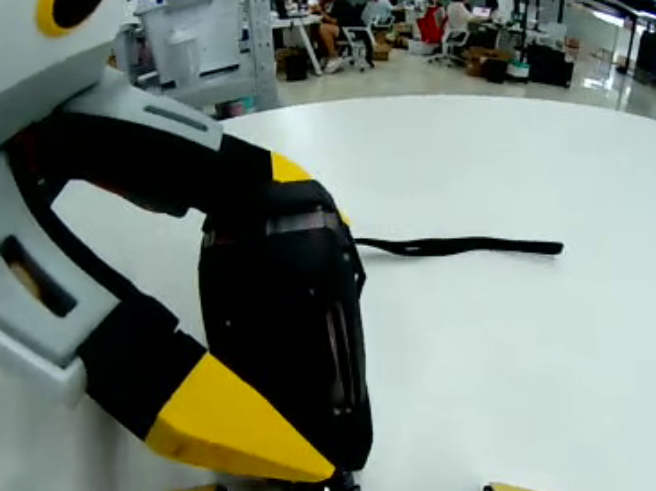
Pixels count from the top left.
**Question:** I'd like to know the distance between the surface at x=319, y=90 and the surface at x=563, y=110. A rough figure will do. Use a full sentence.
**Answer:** A straight line from the surface at x=319, y=90 to the surface at x=563, y=110 would be 3215 mm long.

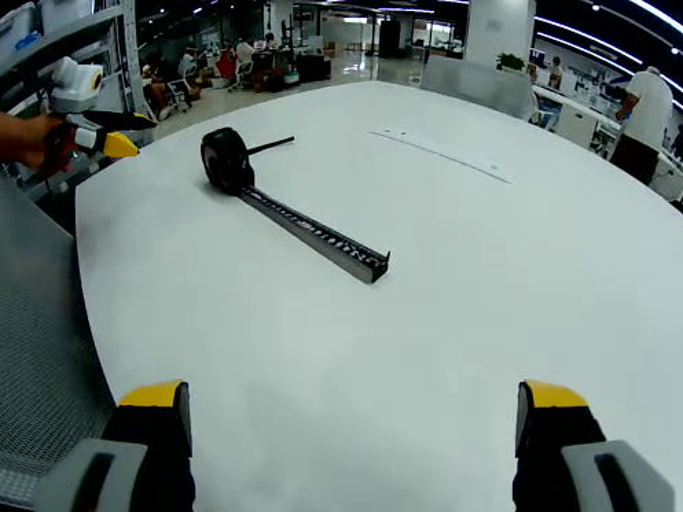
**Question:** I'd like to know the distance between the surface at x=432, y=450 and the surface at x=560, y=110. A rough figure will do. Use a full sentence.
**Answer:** A straight line from the surface at x=432, y=450 to the surface at x=560, y=110 would be 3078 mm long.

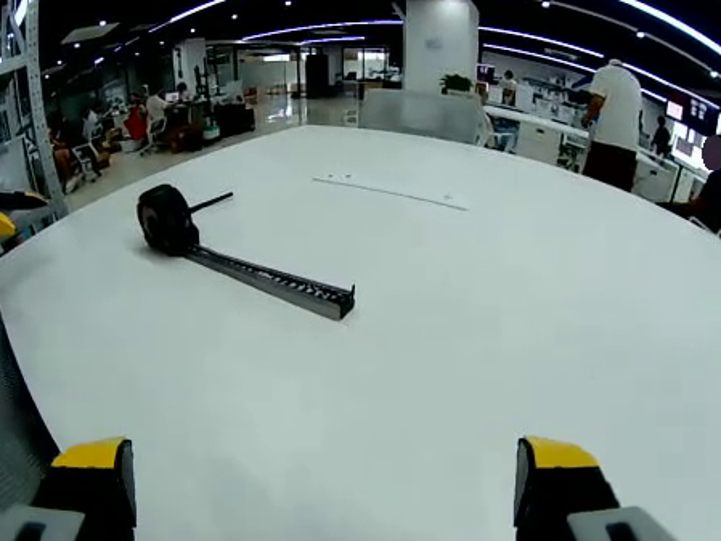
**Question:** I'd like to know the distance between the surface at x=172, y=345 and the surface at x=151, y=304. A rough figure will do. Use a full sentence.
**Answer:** A straight line from the surface at x=172, y=345 to the surface at x=151, y=304 would be 78 mm long.

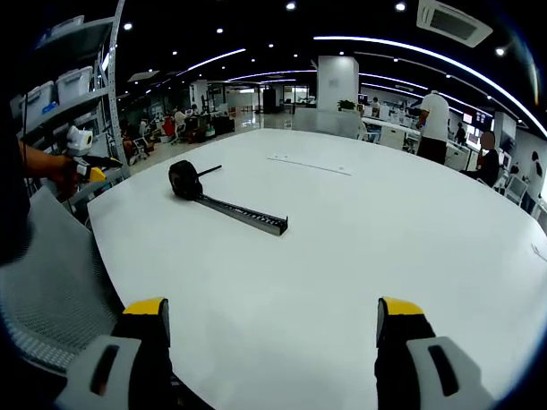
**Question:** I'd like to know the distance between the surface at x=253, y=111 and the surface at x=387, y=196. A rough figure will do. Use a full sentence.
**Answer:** A straight line from the surface at x=253, y=111 to the surface at x=387, y=196 would be 6195 mm long.

